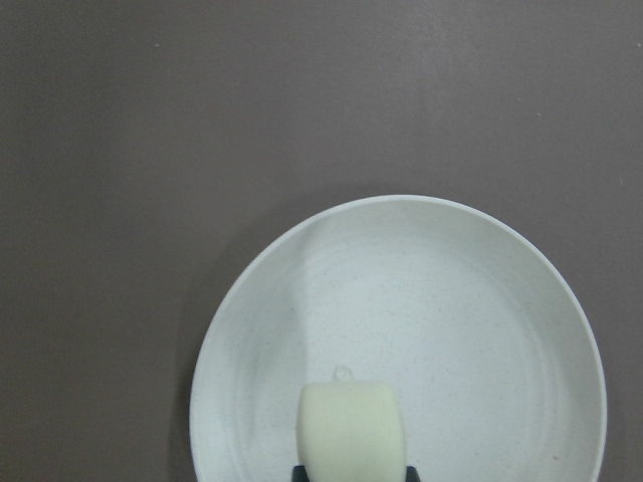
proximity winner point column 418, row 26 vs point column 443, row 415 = point column 443, row 415
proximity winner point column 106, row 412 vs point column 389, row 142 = point column 106, row 412
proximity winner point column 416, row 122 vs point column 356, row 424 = point column 356, row 424
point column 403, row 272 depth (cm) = 24
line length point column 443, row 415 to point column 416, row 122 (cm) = 16
